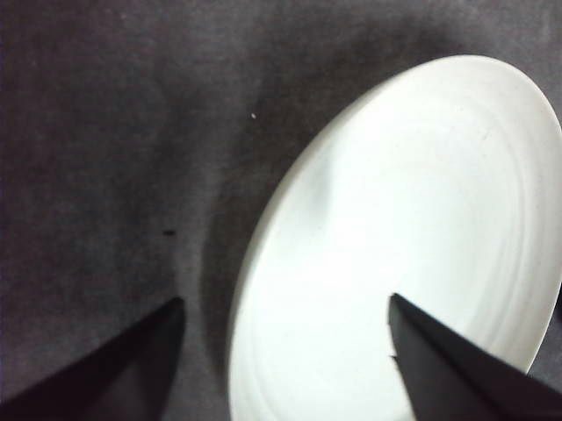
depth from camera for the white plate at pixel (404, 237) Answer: around 18.2 cm
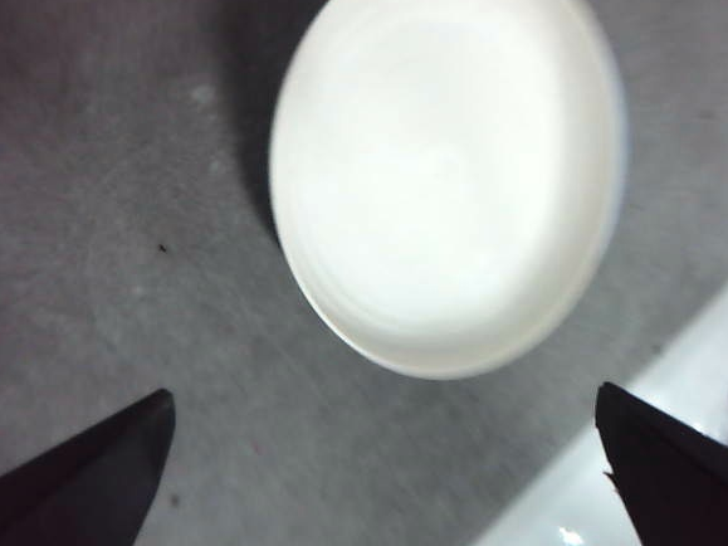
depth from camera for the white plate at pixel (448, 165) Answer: around 29.4 cm
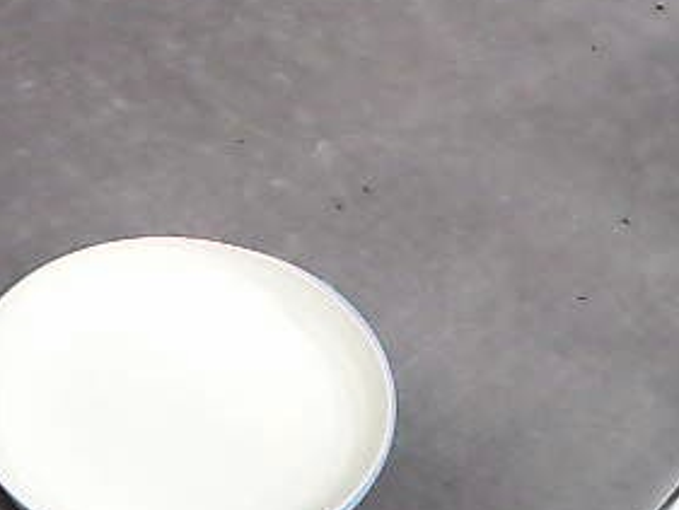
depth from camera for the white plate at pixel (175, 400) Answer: around 54.5 cm
